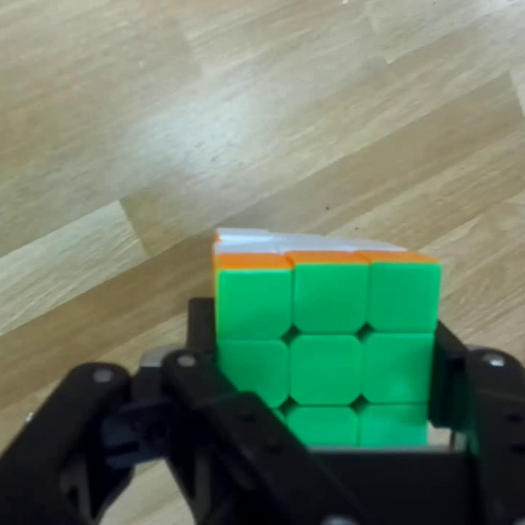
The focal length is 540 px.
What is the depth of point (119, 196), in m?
0.216
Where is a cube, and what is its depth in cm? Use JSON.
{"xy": [324, 354], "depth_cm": 14.0}
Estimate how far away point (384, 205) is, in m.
0.244
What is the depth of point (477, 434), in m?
0.092
